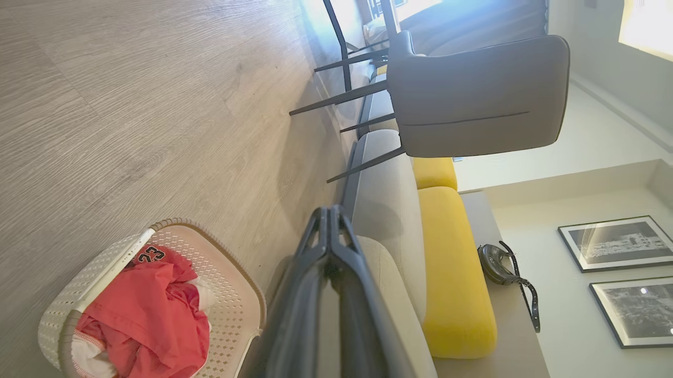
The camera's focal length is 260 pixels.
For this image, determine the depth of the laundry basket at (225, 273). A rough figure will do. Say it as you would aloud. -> forty-eight centimetres
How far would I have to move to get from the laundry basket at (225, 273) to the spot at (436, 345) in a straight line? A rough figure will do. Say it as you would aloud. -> one hundred thirty-eight centimetres
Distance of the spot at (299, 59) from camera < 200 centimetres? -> yes
